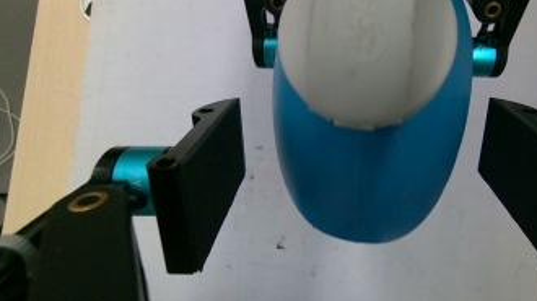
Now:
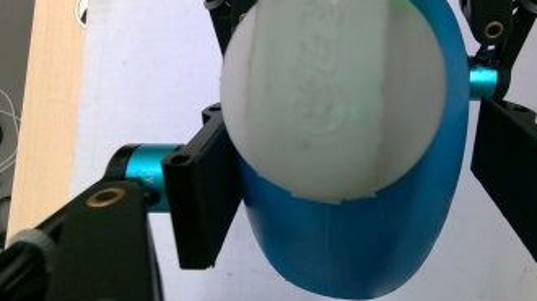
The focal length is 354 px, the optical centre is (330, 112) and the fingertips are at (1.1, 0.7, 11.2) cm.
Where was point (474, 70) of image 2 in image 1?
[475, 48]
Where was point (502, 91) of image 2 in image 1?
[499, 68]
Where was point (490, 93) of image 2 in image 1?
[490, 69]
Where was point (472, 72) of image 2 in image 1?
[474, 50]
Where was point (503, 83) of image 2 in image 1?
[501, 60]
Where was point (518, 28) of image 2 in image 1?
[514, 10]
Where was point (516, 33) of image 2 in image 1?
[512, 14]
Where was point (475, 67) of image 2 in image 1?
[477, 46]
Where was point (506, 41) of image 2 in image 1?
[504, 21]
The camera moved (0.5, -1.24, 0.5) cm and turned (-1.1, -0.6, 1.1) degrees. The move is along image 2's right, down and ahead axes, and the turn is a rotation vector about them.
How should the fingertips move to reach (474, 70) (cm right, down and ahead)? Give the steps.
Same point in image 1: (475, 48)
Lens distortion: small
Without the rotation = (475, 48) rotated by (1.1, 0.6, -1.1) degrees = (479, 38)
Shift in y = 38 - 70 = -32 px
Pixels from centre = 38 - 112 = -74 px
Depth = (focal length × move down - pixels from centre × move ahead) / shift = (354 × (-1.24) - (-74) × 0.5) / (-32) = (-438.96 - (-37)) / (-32) = -401.96 / (-32) = 12.6 cm
Right of the camera = (x - centre x) × depth / focal length = (474 - 330) × 12.6 / 354 = 5.1 cm
Down from the camera = (y - centre y) × depth / focal length = (70 - 112) × 12.6 / 354 = -1.5 cm
From the fingertips = (right, down, depth) - fingertips = (5.1, -1.5, 12.6) - (1.1, 0.7, 11.2) = (4.0, -2.2, 1.4) cm
If I closed now, would that point be between the fingertips? no
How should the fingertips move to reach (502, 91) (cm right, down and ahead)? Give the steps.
Same point in image 1: (499, 68)
Lens distortion: small
Without the rotation = (499, 68) rotated by (1.1, 0.6, -1.1) degrees = (503, 58)
Shift in y = 58 - 91 = -33 px
Pixels from centre = 58 - 112 = -54 px
Depth = (focal length × move down - pixels from centre × move ahead) / shift = (354 × (-1.24) - (-54) × 0.5) / (-33) = (-438.96 - (-27)) / (-33) = -411.96 / (-33) = 12.5 cm
Right of the camera = (x - centre x) × depth / focal length = (502 - 330) × 12.5 / 354 = 6.1 cm
Down from the camera = (y - centre y) × depth / focal length = (91 - 112) × 12.5 / 354 = -0.7 cm
From the fingertips = (right, down, depth) - fingertips = (6.1, -0.7, 12.5) - (1.1, 0.7, 11.2) = (5.0, -1.4, 1.3) cm
If I closed now, would that point be between the fingertips? no
